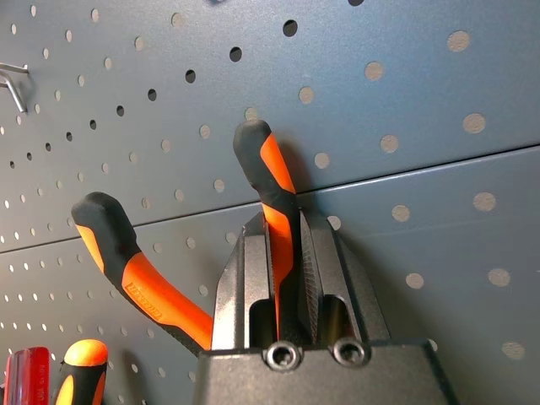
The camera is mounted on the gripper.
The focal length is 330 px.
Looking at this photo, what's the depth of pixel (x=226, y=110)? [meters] 0.143 m.
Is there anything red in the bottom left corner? Yes, there is a shiny red handle in the bottom left corner.
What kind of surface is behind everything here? A grey-blue pegboard wall
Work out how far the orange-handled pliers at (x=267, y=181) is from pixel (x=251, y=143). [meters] 0.014 m.
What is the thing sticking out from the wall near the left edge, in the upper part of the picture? A metal hook
